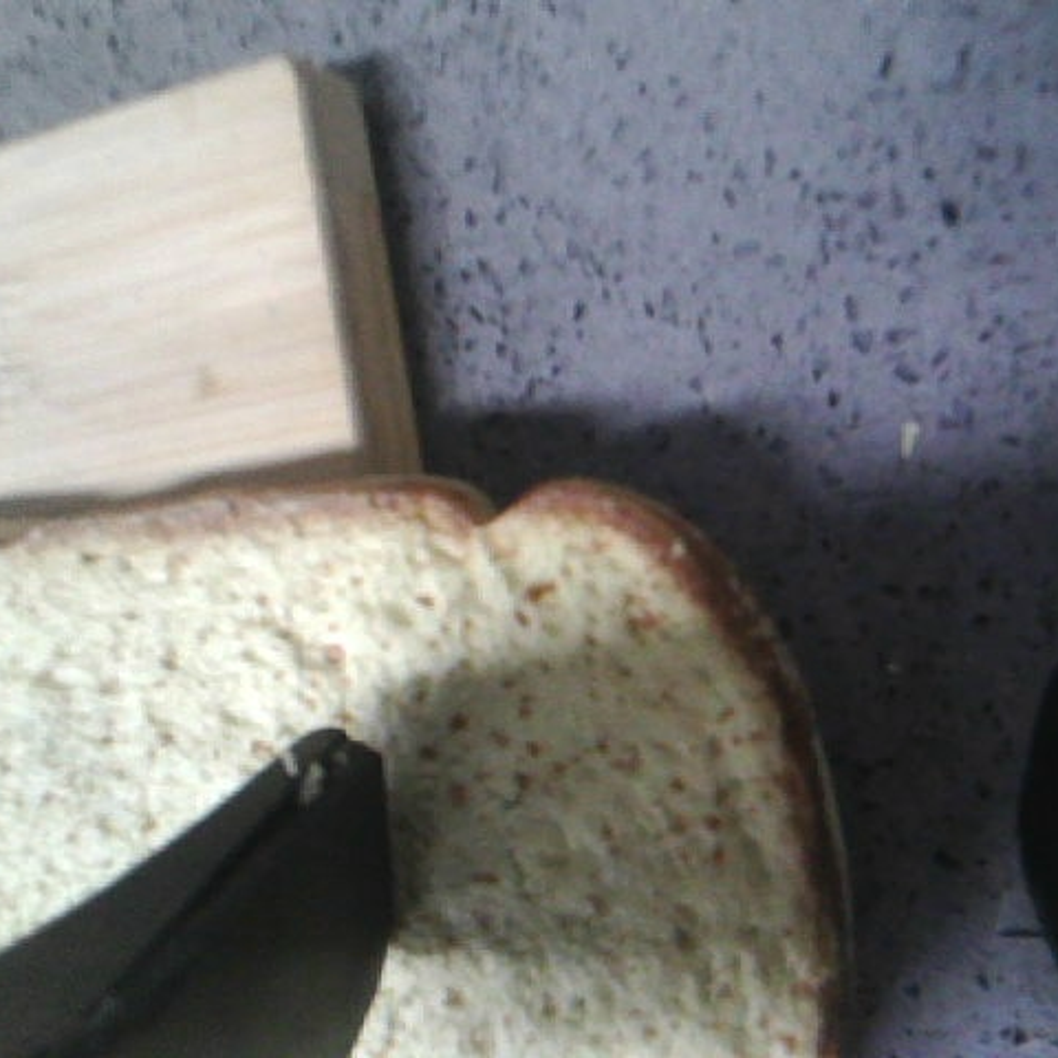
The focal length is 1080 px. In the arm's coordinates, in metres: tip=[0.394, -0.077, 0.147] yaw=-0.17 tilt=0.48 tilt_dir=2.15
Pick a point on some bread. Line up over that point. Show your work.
Bread: pixel (199, 640)
Where the gripper would land: (696, 799)
Gap right in the picture ≈ -0.061 m
Gap up in the picture ≈ 0.018 m
Picture right, in the arm's axes = (cos(yaw), sin(yaw)) = (cos(-0.17), sin(-0.17)) = (0.986, -0.169)
Picture up, in the arm's axes = (-sin(yaw), cos(yaw)) = (0.169, 0.986)
Move = gap right × picture right + gap up × picture up = -0.061 × (0.986, -0.169) + 0.018 × (0.169, 0.986) = (-0.057, 0.028) m
New position = tip + move = (0.394, -0.077) + (-0.057, 0.028) = (0.337, -0.049) m
Length of the move = √((-0.057)² + 0.028²) = 0.064 m
Lined up to begin with (within 0.02 m)? 0.064 ≥ 0.02, so no
